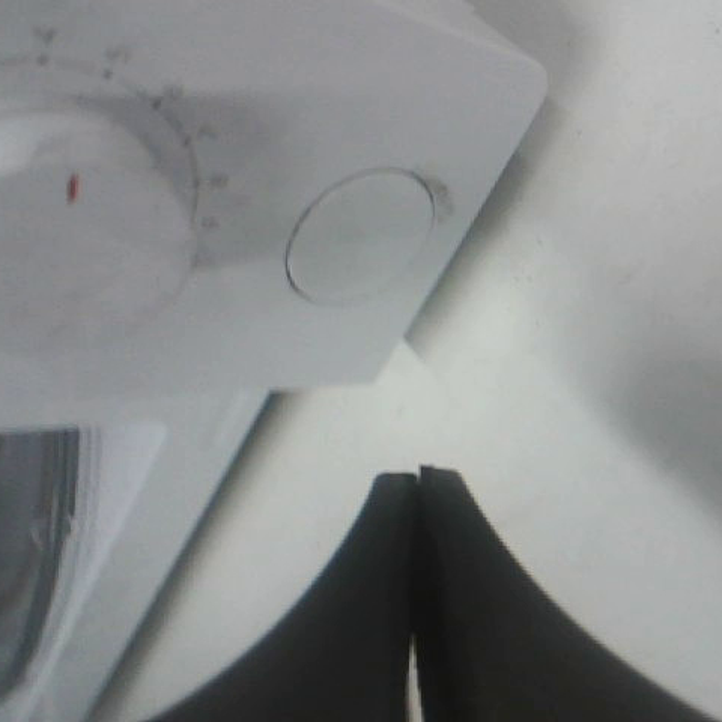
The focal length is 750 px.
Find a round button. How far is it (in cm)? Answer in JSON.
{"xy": [370, 235], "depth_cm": 15.5}
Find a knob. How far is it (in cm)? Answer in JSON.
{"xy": [60, 226], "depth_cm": 10.2}
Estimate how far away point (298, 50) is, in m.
0.122
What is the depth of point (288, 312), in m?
0.158
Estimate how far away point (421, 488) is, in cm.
10.9
